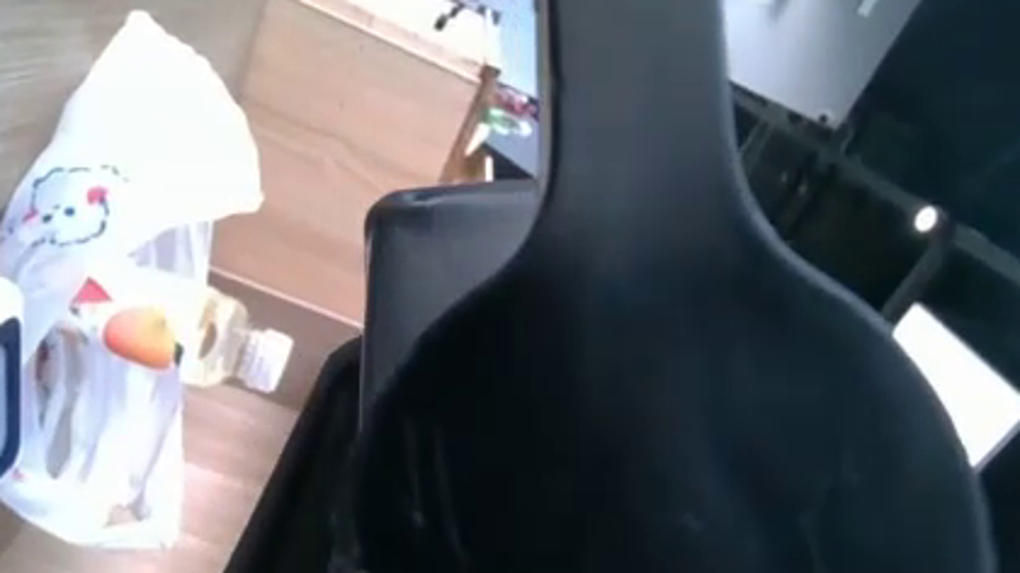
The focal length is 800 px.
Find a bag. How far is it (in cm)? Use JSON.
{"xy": [142, 173], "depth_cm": 46.3}
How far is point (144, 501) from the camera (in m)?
0.591
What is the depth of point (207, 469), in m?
0.824
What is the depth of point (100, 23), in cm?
47.3
